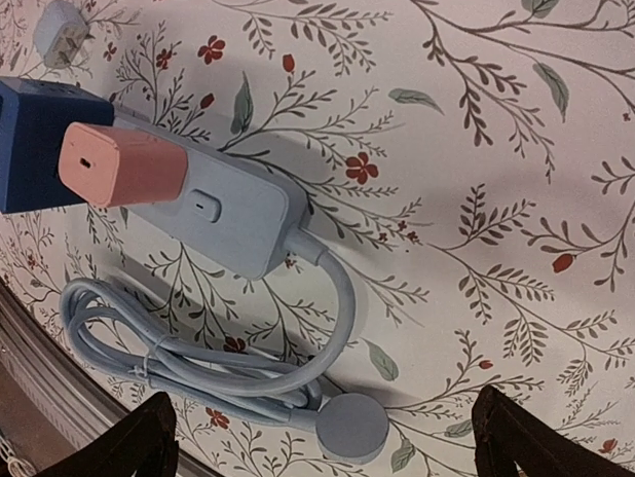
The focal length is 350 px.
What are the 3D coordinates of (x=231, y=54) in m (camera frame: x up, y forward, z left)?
(0.095, 0.162, 0.045)

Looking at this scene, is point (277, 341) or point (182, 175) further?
point (277, 341)

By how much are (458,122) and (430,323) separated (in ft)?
0.299

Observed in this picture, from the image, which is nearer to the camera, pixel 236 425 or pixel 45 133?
pixel 45 133

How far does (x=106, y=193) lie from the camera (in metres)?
0.114

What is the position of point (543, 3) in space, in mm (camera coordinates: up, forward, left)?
(106, 111, -102)

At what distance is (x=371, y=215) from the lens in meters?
0.155

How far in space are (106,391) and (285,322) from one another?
8.31 inches

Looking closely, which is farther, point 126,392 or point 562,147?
point 126,392

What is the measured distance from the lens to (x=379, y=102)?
0.475ft

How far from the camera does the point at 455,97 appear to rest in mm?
134

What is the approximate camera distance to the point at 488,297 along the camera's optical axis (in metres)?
0.144

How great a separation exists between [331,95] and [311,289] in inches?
3.65

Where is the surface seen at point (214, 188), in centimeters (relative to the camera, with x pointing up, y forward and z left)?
(2.1, 14.7, 4.5)

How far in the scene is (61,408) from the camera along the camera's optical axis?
302 millimetres

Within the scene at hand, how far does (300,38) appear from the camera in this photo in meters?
0.150

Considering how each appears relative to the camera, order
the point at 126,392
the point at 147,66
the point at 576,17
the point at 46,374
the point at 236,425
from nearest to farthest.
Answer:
the point at 576,17, the point at 147,66, the point at 236,425, the point at 126,392, the point at 46,374

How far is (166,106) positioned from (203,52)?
0.124ft

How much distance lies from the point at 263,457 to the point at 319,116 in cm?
21.5

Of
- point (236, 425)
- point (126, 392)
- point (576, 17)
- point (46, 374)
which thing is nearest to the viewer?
point (576, 17)

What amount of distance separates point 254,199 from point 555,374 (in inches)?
6.57

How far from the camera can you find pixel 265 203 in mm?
140

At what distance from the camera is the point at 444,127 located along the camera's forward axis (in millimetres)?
138
